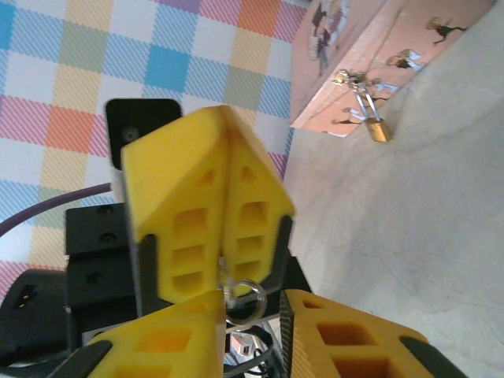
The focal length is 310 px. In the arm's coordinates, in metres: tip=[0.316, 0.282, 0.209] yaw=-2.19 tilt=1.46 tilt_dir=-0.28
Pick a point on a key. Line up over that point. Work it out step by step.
Key: pixel (241, 293)
Going straight down, the gripper lands at: (253, 306)
Error right in the picture ≈ -0.016 m
Error up in the picture ≈ 0.012 m
Picture right, in the arm's axes = (cos(yaw), sin(yaw)) = (cos(-2.19), sin(-2.19)) = (-0.580, -0.814)
Picture up, in the arm's axes = (-sin(yaw), cos(yaw)) = (0.814, -0.580)
Move = error right × picture right + error up × picture up = -0.016 × (-0.580, -0.814) + 0.012 × (0.814, -0.580) = (0.019, 0.006) m
Goal = tip + move = (0.316, 0.282) + (0.019, 0.006) = (0.335, 0.288) m
Length of the move = √(0.019² + 0.006²) = 0.01992 m
Lined up to begin with (within 0.02 m)? 0.01992 < 0.02, so yes
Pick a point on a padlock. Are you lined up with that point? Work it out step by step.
Padlock: pixel (378, 128)
Going straight down, the gripper lands at: (253, 306)
Error right in the picture ≈ -0.064 m (measured in the arm's xy plane; from this camera angle, the point appears right of the landing spot)
Error up in the picture ≈ 0.252 m
Picture right, in the arm's axes = (cos(yaw), sin(yaw)) = (cos(-2.19), sin(-2.19)) = (-0.580, -0.814)
Picture up, in the arm's axes = (-sin(yaw), cos(yaw)) = (0.814, -0.580)
Move = error right × picture right + error up × picture up = -0.064 × (-0.580, -0.814) + 0.252 × (0.814, -0.580) = (0.242, -0.094) m
Goal = tip + move = (0.316, 0.282) + (0.242, -0.094) = (0.558, 0.188) m
Length of the move = √(0.242² + (-0.094)²) = 0.260 m
Lined up (within 0.02 m)? 0.260 ≥ 0.02, so no
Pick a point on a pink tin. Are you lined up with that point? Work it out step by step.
Pink tin: pixel (398, 48)
Going straight down, the gripper lands at: (253, 306)
Error right in the picture ≈ 0.016 m
Error up in the picture ≈ 0.268 m
Picture right, in the arm's axes = (cos(yaw), sin(yaw)) = (cos(-2.19), sin(-2.19)) = (-0.580, -0.814)
Picture up, in the arm's axes = (-sin(yaw), cos(yaw)) = (0.814, -0.580)
Move = error right × picture right + error up × picture up = 0.016 × (-0.580, -0.814) + 0.268 × (0.814, -0.580) = (0.209, -0.168) m
Goal = tip + move = (0.316, 0.282) + (0.209, -0.168) = (0.525, 0.114) m
Length of the move = √(0.209² + (-0.168)²) = 0.268 m
Lined up (within 0.02 m)? 0.268 ≥ 0.02, so no
